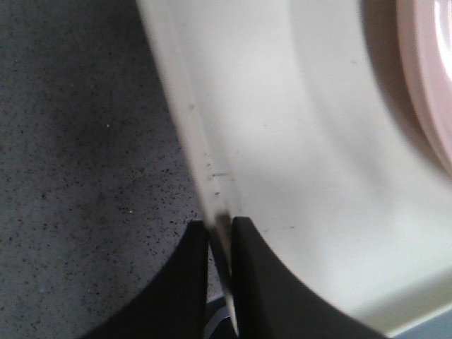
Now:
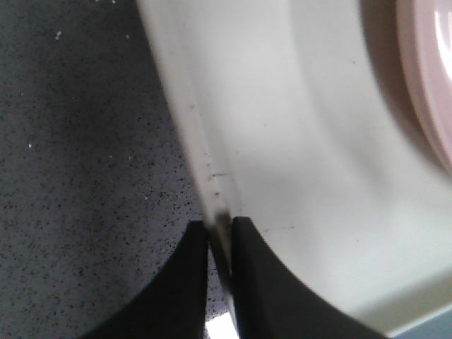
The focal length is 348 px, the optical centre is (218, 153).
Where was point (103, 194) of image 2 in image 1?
[66, 123]
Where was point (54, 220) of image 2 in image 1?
[18, 147]
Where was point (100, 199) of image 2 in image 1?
[63, 128]
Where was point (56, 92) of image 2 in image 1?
[20, 25]
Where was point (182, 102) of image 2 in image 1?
moved
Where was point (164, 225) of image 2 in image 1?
[127, 153]
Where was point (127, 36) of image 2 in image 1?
out of view
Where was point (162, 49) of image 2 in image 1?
moved
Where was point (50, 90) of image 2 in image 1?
[14, 24]
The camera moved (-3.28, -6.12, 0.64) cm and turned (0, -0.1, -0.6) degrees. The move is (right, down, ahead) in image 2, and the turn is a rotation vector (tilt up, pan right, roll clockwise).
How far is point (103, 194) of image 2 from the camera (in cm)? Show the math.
In image 1: (66, 123)
Lens distortion: small
With the camera's turn undone = (66, 123) rotated by (0, 0.1, 0.6) degrees = (67, 121)
Shift in y = 121 - 194 = -73 px
Pixels from centre = 121 - 153 = -32 px
Depth = (focal length * move down - pixels from centre * move ahead) / shift = (348 * (-6.12) - (-32) * 0.64) / (-73) = (-2129.76 - (-20.48)) / (-73) = -2109.28 / (-73) = 28.9 cm
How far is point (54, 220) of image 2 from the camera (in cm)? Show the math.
In image 1: (18, 147)
Lens distortion: small
With the camera's turn undone = (18, 147) rotated by (0, 0.1, 0.6) degrees = (19, 145)
Shift in y = 145 - 220 = -75 px
Pixels from centre = 145 - 153 = -8 px
Depth = (focal length * move down - pixels from centre * move ahead) / shift = (348 * (-6.12) - (-8) * 0.64) / (-75) = (-2129.76 - (-5.12)) / (-75) = -2124.64 / (-75) = 28.3 cm
